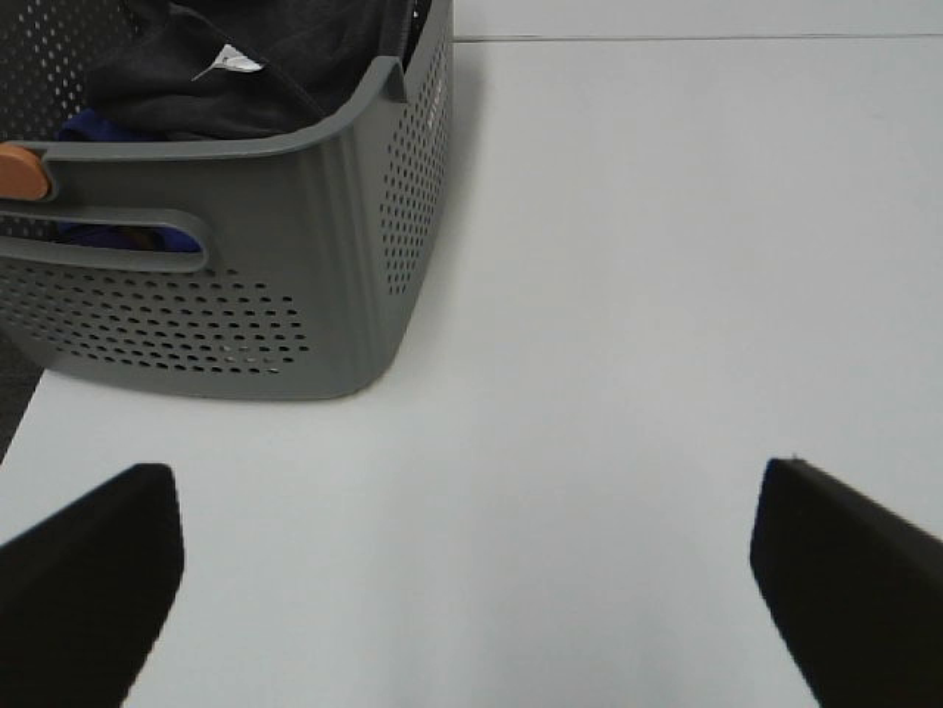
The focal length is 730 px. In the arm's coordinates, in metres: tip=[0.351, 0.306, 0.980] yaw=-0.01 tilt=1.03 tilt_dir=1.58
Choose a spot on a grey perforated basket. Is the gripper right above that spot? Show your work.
Grey perforated basket: at (295, 252)
Going straight down, the gripper lands: below the image
Error right in the image ≈ -0.078 m
Error up in the image ≈ 0.174 m
Image right, in the arm's axes = (cos(yaw), sin(yaw)) = (cos(-0.01), sin(-0.01)) = (1.000, -0.010)
Image up, in the arm's axes = (-sin(yaw), cos(yaw)) = (0.010, 1.000)
Move = error right · image right + error up · image up = -0.078 · (1.000, -0.010) + 0.174 · (0.010, 1.000) = (-0.076, 0.175) m
Goal = tip + move = (0.351, 0.306) + (-0.076, 0.175) = (0.275, 0.481) m
Distance to move = √((-0.076)² + 0.175²) = 0.191 m
Lined up (within 0.02 m)? 0.191 ≥ 0.02, so no
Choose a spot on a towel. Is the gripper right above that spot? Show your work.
Towel: at (221, 74)
Going straight down, the gripper lands: below the image
Error right in the image ≈ -0.142 m
Error up in the image ≈ 0.324 m
Image right, in the arm's axes = (cos(yaw), sin(yaw)) = (cos(-0.01), sin(-0.01)) = (1.000, -0.010)
Image up, in the arm's axes = (-sin(yaw), cos(yaw)) = (0.010, 1.000)
Move = error right · image right + error up · image up = -0.142 · (1.000, -0.010) + 0.324 · (0.010, 1.000) = (-0.139, 0.325) m
Goal = tip + move = (0.351, 0.306) + (-0.139, 0.325) = (0.212, 0.631) m
Distance to move = √((-0.139)² + 0.325²) = 0.353 m
Lined up (within 0.02 m)? 0.353 ≥ 0.02, so no
